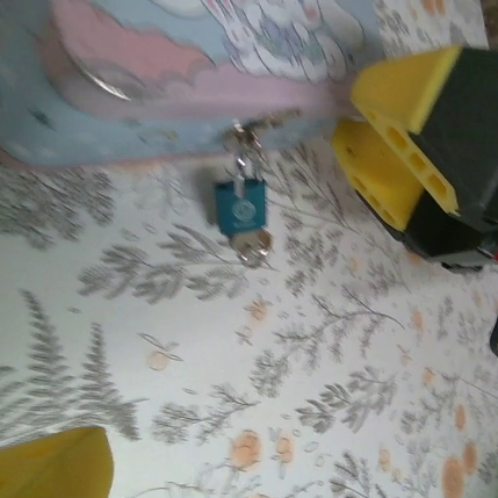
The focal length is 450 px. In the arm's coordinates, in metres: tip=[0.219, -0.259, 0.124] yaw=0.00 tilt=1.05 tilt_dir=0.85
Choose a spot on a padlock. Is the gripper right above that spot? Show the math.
Padlock: pixel (239, 206)
Spot straight below the gripper: (77, 427)
Error right in the picture ≈ 0.055 m
Error up in the picture ≈ 0.099 m
Picture right, in the arm's axes = (cos(yaw), sin(yaw)) = (cos(0.00), sin(0.00)) = (1.000, 0.000)
Picture up, in the arm's axes = (-sin(yaw), cos(yaw)) = (0.000, 1.000)
Move = error right × picture right + error up × picture up = 0.055 × (1.000, 0.000) + 0.099 × (0.000, 1.000) = (0.055, 0.099) m
Goal = tip + move = (0.219, -0.259) + (0.055, 0.099) = (0.274, -0.160) m
Distance to move = √(0.055² + 0.099²) = 0.113 m
Lined up (within 0.02 m)? 0.113 ≥ 0.02, so no
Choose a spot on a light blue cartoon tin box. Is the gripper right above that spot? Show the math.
Light blue cartoon tin box: pixel (95, 93)
Spot straight below the gripper: (77, 427)
Error right in the picture ≈ -0.036 m (as if seen from straight overhead; perspective puts the point's pixel right of the landing spot)
Error up in the picture ≈ 0.085 m
Picture right, in the arm's axes = (cos(yaw), sin(yaw)) = (cos(0.00), sin(0.00)) = (1.000, 0.000)
Picture up, in the arm's axes = (-sin(yaw), cos(yaw)) = (0.000, 1.000)
Move = error right × picture right + error up × picture up = -0.036 × (1.000, 0.000) + 0.085 × (0.000, 1.000) = (-0.036, 0.085) m
Goal = tip + move = (0.219, -0.259) + (-0.036, 0.085) = (0.183, -0.174) m
Distance to move = √((-0.036)² + 0.085²) = 0.092 m
Lined up (within 0.02 m)? 0.092 ≥ 0.02, so no
